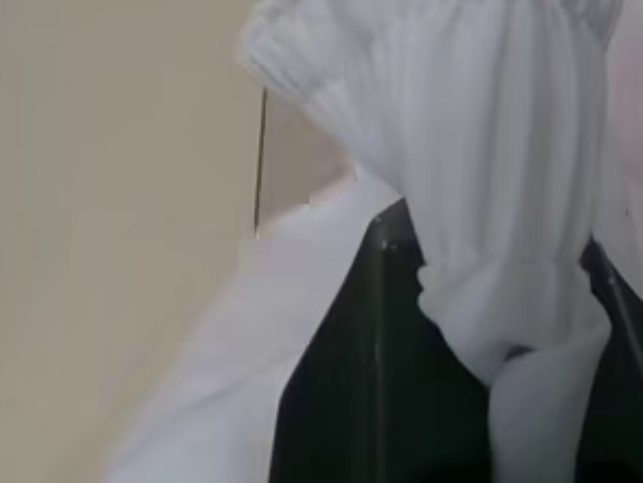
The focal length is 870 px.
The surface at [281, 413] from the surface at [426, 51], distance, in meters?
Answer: 0.029 meters
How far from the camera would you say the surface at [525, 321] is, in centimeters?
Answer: 6.2 centimeters
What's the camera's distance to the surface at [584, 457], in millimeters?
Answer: 62 millimeters
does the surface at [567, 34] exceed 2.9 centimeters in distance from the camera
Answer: yes
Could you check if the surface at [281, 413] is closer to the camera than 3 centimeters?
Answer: no
